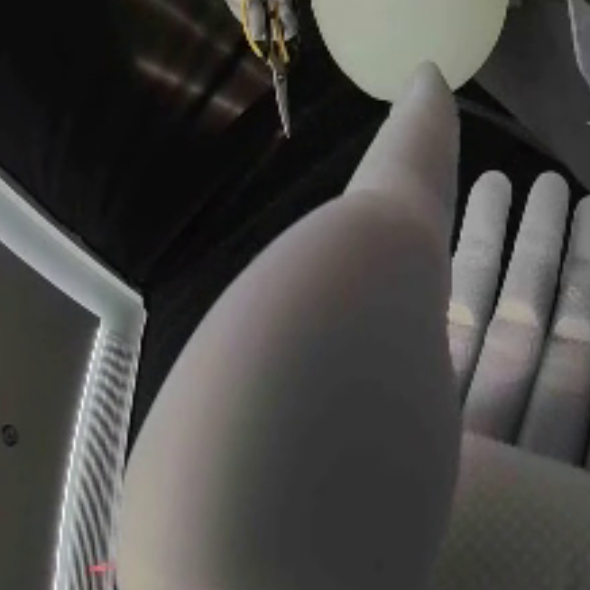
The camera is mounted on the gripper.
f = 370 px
Query: what depth is the spot at pixel (123, 152) at
(1) 3.28 m (2) 1.59 m
Result: (2)
Query: Is the spot at pixel (185, 109) out past 0.8 m from the camera?
(1) No (2) Yes
Result: (2)
Query: how far is it the spot at pixel (128, 41) to the spot at pixel (123, 79)
(1) 0.14 m (2) 0.07 m
Result: (1)
Query: Depth reading at the spot at pixel (123, 79)?
(1) 1.41 m (2) 0.67 m (3) 0.46 m (4) 0.97 m
Result: (1)
